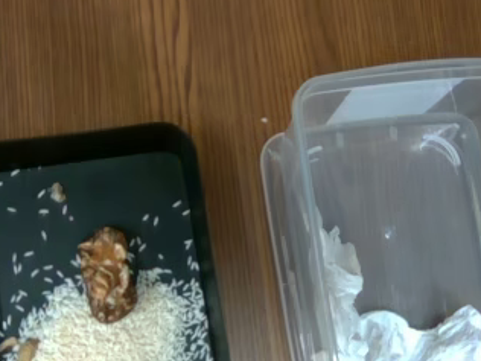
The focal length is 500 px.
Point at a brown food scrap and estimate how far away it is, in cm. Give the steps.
Position in the image: (104, 250)
Edge pixels: (99, 230), (116, 320)
Size in pixels = sqrt((116 - 99)^2 + (320 - 230)^2) = 92 px
Actual size ≈ 6.6 cm
Depth = focal length * actual size / size in pixels = 500 * 6.6 / 92 = 35.9 cm
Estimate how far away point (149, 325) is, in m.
0.371
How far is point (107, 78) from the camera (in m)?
0.387
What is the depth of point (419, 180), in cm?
41.8
